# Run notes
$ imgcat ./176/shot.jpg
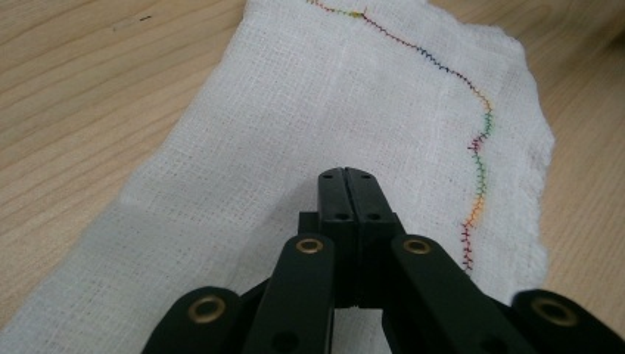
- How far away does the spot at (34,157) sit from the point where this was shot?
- ~10.8 centimetres
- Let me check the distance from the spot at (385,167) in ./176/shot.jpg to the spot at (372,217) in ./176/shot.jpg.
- ~6.0 centimetres
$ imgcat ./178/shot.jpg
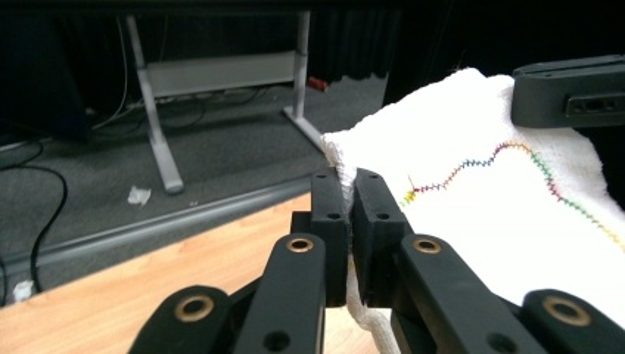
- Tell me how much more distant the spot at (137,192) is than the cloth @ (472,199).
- ~111.5 centimetres
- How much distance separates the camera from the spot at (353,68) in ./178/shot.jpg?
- ~237.3 centimetres
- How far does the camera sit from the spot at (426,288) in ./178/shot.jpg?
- ~5.7 centimetres
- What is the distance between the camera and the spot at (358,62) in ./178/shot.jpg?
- ~237.7 centimetres
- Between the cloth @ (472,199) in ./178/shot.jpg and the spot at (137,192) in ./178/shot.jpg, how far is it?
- ~134.7 centimetres
